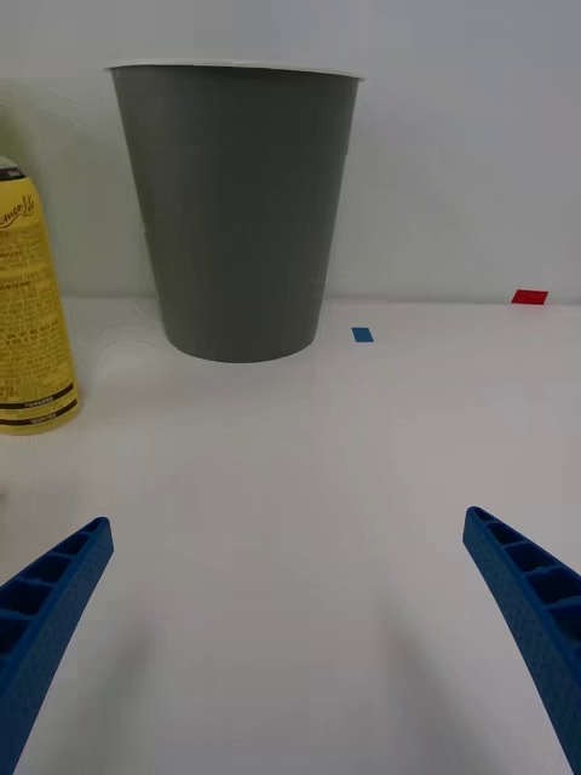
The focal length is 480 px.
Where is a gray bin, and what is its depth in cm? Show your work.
Pixel: (239, 200)
Edges: (225, 361), (235, 67)
Size in pixels = sqrt((235 - 225)^2 + (361 - 67)^2) = 294 px
Real size: about 22.6 cm
Distance = focal length * real size / size in pixels = 480 * 22.6 / 294 = 36.9 cm
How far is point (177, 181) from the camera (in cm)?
35.4
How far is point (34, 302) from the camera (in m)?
0.292
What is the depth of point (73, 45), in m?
0.443
